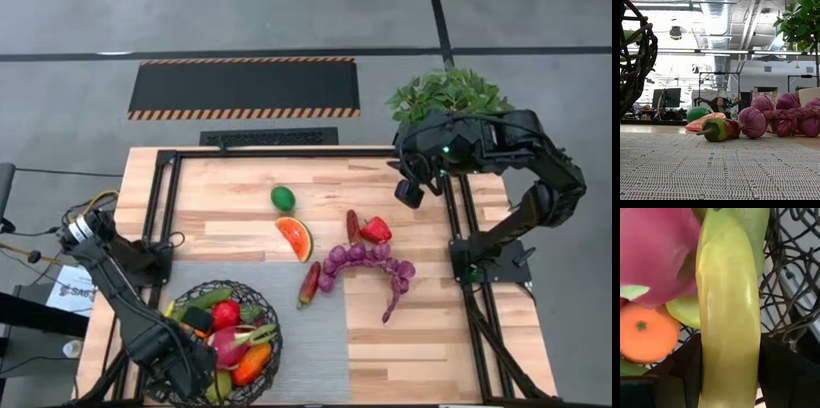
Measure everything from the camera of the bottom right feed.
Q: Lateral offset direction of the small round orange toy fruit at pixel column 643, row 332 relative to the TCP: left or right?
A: From what I can see, left.
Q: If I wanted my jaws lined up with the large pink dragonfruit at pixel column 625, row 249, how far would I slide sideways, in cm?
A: Best guess: 6 cm left.
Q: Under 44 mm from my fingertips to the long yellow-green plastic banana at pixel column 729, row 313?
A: yes
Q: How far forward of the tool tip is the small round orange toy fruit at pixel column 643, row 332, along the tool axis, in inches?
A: 3 in in the pointing direction.
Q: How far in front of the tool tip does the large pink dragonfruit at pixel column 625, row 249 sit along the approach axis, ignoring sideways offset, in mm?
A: Approximately 12 mm.
